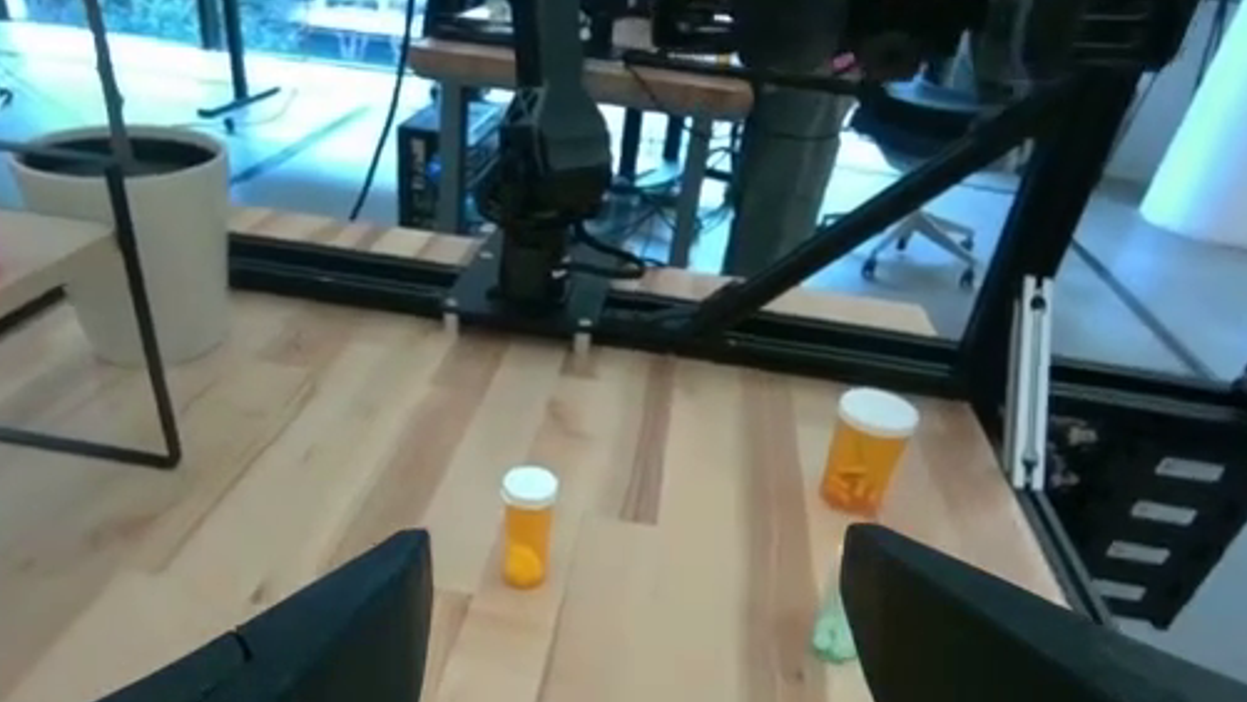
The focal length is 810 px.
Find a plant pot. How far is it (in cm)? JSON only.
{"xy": [175, 182], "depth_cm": 50.9}
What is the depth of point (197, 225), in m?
0.538
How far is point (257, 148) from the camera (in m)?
3.483
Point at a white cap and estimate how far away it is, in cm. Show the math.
Position in the image: (872, 407)
Edge pixels: (840, 413), (917, 413)
Apparent size = 917 - 840 = 77 px
Actual size ≈ 4.6 cm
Depth = focal length * actual size / apparent size = 810 * 4.6 / 77 = 48.4 cm
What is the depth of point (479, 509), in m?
0.471
